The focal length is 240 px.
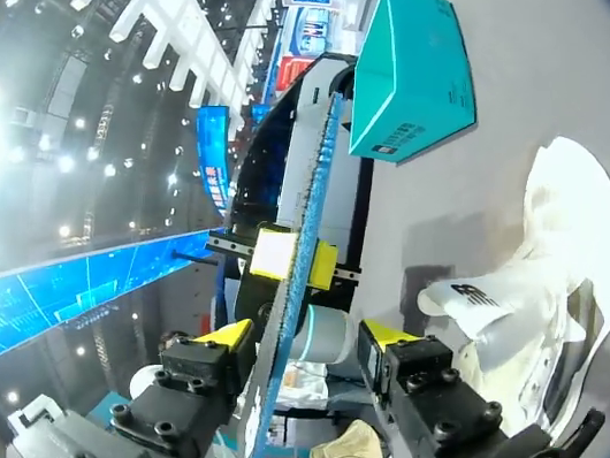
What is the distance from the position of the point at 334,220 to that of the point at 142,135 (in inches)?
201.32

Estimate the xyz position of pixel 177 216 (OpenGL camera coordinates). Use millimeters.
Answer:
(-3655, 364, -6355)

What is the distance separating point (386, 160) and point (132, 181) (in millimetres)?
5984

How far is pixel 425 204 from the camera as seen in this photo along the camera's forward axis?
1.471 ft

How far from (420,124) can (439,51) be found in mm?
137

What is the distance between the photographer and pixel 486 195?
26.0cm

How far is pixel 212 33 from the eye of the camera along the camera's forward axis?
17.361 ft

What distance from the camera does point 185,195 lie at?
629.2 cm

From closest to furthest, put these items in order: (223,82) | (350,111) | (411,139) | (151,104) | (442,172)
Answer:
(442,172) → (411,139) → (350,111) → (151,104) → (223,82)

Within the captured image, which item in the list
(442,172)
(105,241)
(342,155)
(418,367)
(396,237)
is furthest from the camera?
(105,241)

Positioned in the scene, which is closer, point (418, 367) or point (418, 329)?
point (418, 367)

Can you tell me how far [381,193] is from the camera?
2.493 feet

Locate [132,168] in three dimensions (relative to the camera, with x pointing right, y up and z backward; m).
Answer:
(-4.035, 1.441, -4.574)

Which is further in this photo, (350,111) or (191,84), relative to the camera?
(191,84)

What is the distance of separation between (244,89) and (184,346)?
7.759 meters

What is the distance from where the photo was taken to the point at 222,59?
19.923 ft

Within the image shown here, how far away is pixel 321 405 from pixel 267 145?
2.504m

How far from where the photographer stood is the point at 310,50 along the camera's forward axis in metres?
5.653

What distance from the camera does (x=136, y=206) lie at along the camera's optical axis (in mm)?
4922

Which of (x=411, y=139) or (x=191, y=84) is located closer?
(x=411, y=139)

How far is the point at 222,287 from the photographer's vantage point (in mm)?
2748

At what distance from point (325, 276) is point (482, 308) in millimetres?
89

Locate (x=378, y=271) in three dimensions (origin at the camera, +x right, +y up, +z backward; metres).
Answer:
(0.217, -0.124, -0.696)
